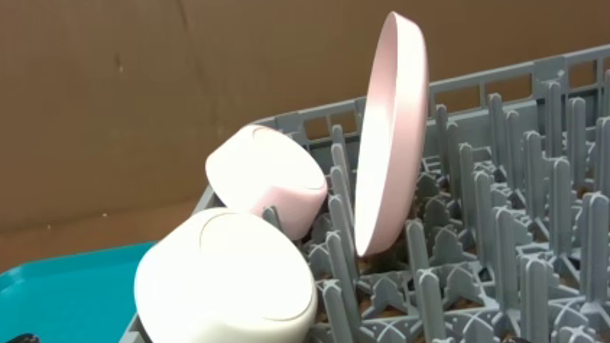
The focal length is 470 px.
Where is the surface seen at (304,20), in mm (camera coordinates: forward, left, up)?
(561, 2, 177)

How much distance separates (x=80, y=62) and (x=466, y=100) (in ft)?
1.560

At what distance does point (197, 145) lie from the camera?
63.3cm

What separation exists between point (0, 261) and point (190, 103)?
0.347 metres

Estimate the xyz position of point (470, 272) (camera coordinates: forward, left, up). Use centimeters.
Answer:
(36.3, -12.5, -7.7)

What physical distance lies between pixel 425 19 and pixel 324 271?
0.322 meters

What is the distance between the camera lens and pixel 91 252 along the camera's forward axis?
1.753 ft

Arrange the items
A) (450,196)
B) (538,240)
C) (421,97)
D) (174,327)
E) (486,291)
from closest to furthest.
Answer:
(174,327), (421,97), (486,291), (538,240), (450,196)

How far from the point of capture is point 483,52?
1.867 ft

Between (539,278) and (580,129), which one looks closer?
(539,278)

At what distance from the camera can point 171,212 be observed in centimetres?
63.7

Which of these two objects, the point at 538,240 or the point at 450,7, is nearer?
the point at 538,240

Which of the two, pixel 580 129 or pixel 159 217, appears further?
pixel 159 217

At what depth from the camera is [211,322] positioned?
0.798 feet

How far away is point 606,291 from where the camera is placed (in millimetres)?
312

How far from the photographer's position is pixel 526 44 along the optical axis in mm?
564

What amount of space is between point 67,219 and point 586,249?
0.667 meters

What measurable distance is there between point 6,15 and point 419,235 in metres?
0.573

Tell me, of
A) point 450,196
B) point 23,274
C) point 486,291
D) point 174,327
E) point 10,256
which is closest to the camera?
point 174,327

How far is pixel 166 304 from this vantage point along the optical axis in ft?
0.806

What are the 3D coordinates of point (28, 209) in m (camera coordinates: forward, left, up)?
(0.689, 0.428, -0.058)

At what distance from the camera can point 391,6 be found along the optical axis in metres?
0.552

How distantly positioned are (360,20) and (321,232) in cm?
26.4
